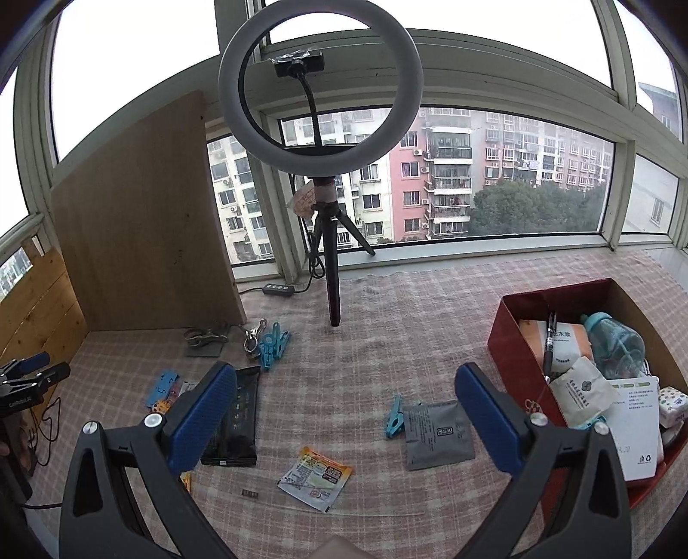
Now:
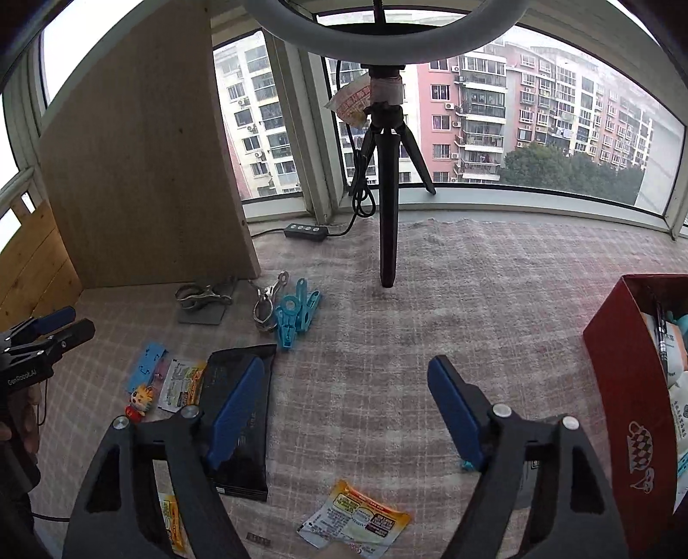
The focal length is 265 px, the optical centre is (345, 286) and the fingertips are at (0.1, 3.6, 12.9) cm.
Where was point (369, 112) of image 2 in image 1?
[315, 208]
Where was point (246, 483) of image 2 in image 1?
[242, 455]
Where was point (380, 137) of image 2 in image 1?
[324, 224]
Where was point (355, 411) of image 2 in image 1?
[313, 403]
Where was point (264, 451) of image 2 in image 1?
[254, 433]
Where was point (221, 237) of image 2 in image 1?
[216, 293]
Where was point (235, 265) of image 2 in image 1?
[228, 314]
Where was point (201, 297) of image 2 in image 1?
[204, 337]
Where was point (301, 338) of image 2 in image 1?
[277, 361]
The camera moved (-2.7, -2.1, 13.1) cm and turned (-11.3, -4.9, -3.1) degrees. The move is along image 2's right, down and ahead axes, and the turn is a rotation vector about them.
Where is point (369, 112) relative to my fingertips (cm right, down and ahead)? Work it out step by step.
In image 1: (315, 208)
Lens distortion: too large to triangulate
Estimated depth ≈ 20.8 cm
Right of the camera ≈ 2.3 cm
Down from the camera ≈ -16.2 cm
From the fingertips = (right, down, depth) - fingertips = (2.3, -16.2, 20.8) - (0.1, 3.6, 12.9) = (2.2, -19.8, 7.9) cm
If I closed now, would that point be between the fingertips? no
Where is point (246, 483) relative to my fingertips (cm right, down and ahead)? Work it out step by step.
In image 1: (242, 455)
Lens distortion: too large to triangulate
Estimated depth ≈ 15.6 cm
Right of the camera ≈ -7.9 cm
Down from the camera ≈ 15.7 cm
From the fingertips = (right, down, depth) - fingertips = (-7.9, 15.7, 15.6) - (0.1, 3.6, 12.9) = (-8.0, 12.1, 2.7) cm
If I closed now, would that point be between the fingertips? no
